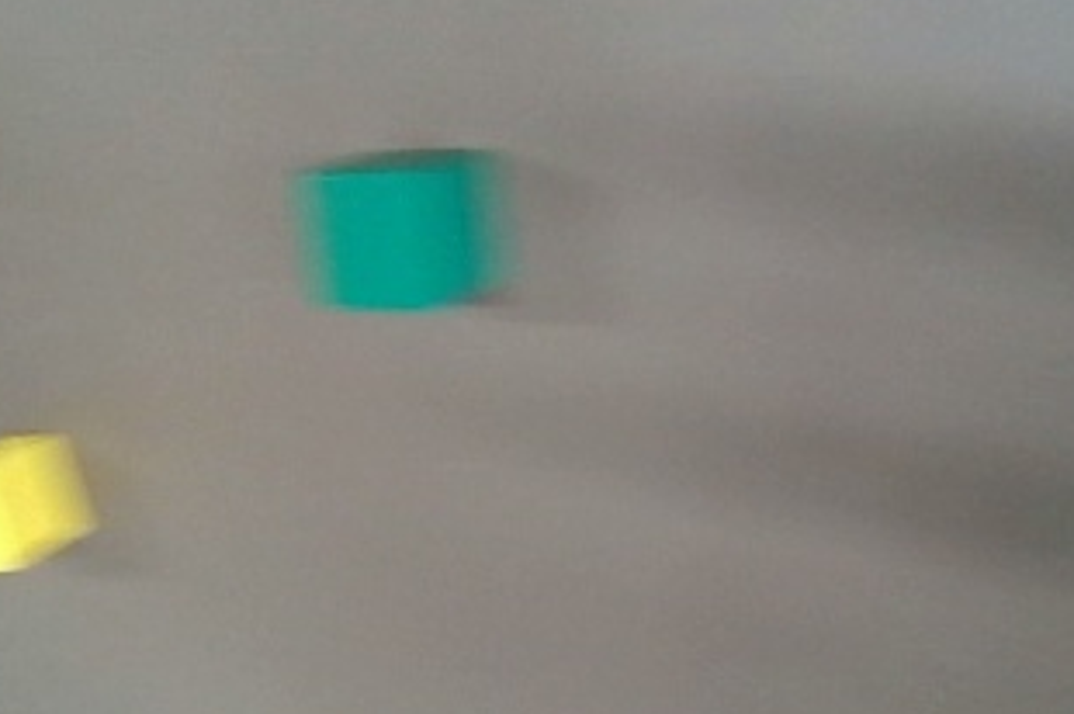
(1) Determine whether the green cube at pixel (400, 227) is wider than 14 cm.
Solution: Nope.
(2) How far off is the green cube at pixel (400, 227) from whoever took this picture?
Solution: The depth is 45.5 cm.
